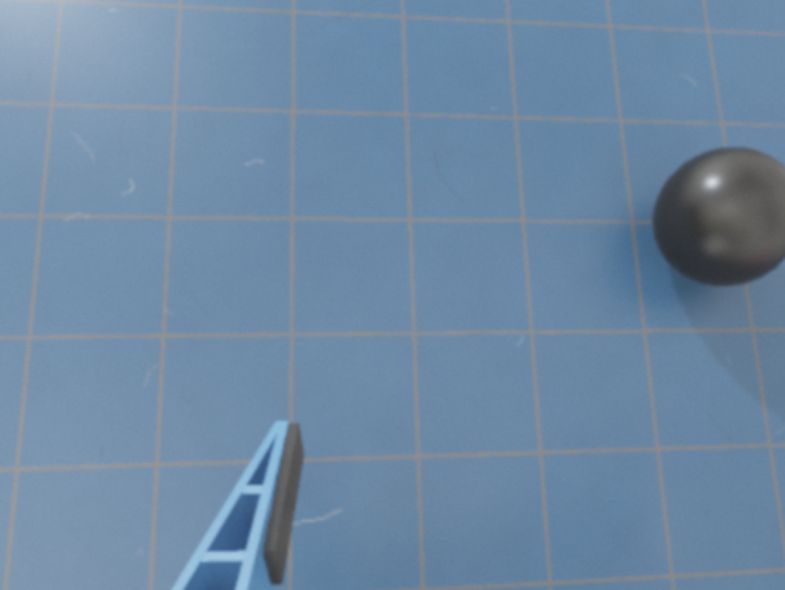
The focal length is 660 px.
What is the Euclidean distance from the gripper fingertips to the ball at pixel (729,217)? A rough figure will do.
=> 83 mm
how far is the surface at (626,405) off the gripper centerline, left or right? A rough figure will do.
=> 35 mm right
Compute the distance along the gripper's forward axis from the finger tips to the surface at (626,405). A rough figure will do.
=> 47 mm
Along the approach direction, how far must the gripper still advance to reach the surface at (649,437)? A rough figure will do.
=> 40 mm
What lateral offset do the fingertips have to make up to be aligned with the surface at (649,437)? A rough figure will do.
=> 41 mm right
